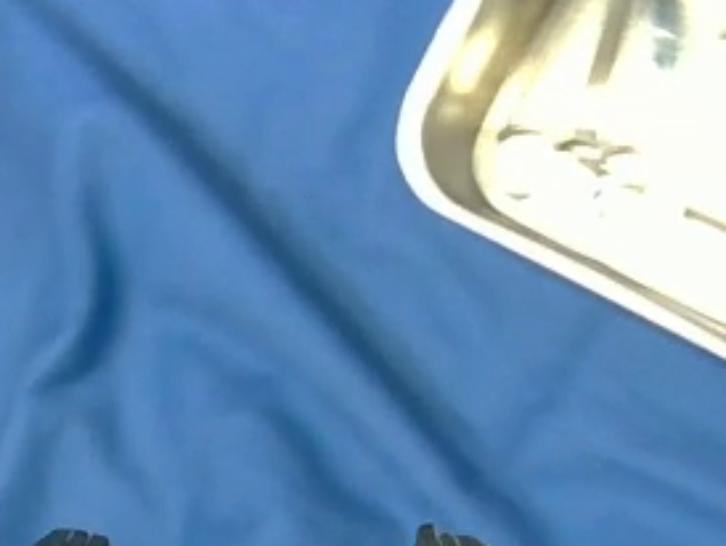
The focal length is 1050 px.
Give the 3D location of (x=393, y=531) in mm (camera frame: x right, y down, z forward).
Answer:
(11, 94, 374)

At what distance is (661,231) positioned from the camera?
346mm

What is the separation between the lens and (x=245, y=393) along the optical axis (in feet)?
1.34

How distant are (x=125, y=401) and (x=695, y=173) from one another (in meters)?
0.24

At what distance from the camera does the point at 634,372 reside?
344 millimetres

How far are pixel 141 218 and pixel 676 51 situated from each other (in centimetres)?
21.8

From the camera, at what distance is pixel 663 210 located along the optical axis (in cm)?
34.7

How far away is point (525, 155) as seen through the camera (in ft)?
1.21

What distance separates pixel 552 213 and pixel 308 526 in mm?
144

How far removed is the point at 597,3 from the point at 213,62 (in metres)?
0.15

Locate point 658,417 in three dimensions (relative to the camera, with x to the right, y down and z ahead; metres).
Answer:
(0.093, 0.047, 0.339)

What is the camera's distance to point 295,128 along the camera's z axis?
16.30 inches

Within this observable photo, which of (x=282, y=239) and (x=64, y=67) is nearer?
(x=282, y=239)

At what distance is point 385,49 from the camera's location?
40.0 centimetres

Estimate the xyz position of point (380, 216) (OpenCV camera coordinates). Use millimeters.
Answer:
(6, -20, 392)

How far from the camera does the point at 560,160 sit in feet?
1.19

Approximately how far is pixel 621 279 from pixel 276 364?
0.13 metres

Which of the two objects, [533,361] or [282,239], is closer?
[533,361]

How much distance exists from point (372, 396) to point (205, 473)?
81mm

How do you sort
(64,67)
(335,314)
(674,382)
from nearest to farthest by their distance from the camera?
(674,382) → (335,314) → (64,67)

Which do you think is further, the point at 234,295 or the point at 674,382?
the point at 234,295

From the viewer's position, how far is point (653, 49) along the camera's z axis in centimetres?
35.6

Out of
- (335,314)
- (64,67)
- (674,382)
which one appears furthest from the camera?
(64,67)
